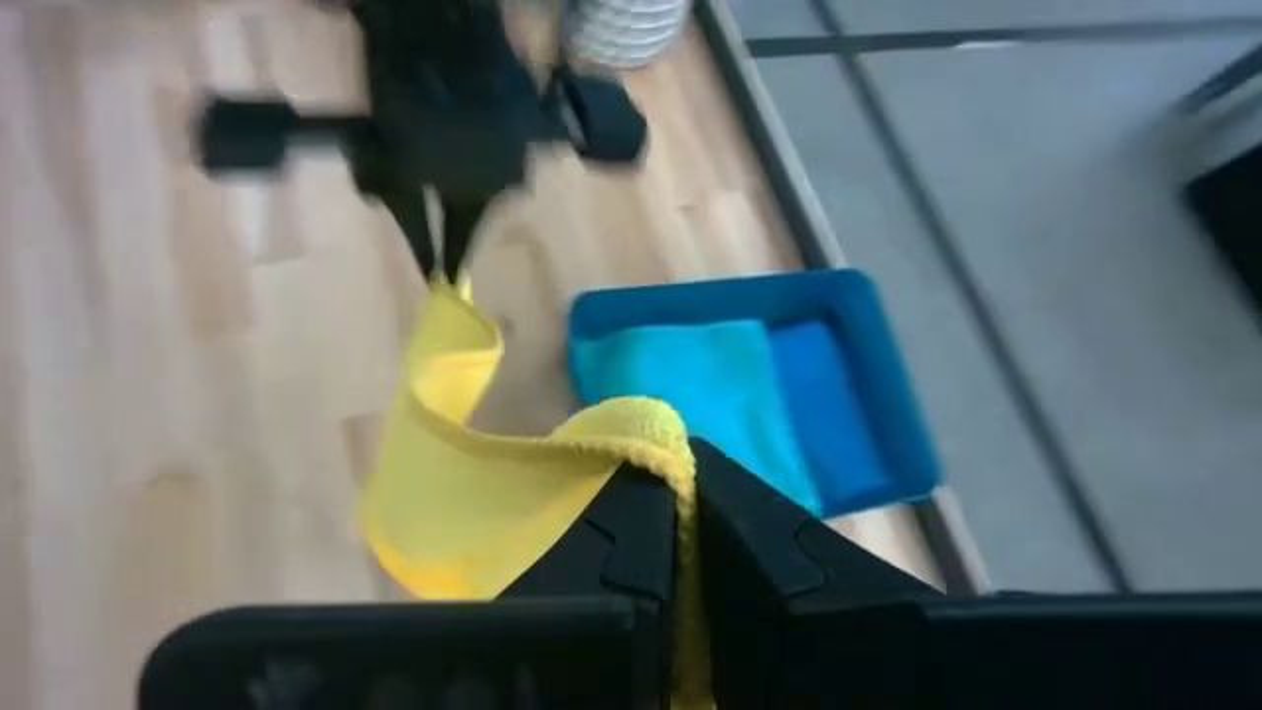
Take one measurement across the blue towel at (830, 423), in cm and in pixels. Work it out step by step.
Actual size ≈ 15.1 cm
Edge pixels: (794, 324), (862, 507)
Apparent size = √((862 - 794)² + (507 - 324)²) = 195 px
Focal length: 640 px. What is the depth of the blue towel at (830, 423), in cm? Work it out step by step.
Depth = focal length · actual size / apparent size = 640 · 15.1 / 195 = 49.6 cm
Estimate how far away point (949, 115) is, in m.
2.017
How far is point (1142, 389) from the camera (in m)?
1.793
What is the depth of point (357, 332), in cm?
47.0
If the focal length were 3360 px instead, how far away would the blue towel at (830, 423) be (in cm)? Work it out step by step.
Depth = focal length · actual size / apparent size = 3360 · 15.1 / 195 = 260.2 cm
